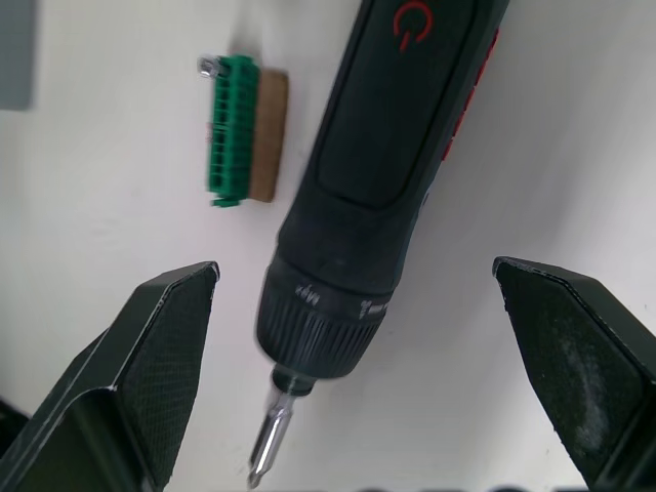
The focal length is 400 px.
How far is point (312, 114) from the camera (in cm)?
13.7
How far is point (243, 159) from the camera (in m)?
0.137
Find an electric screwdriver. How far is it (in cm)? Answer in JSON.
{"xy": [415, 56], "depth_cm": 9.4}
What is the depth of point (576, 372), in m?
0.071
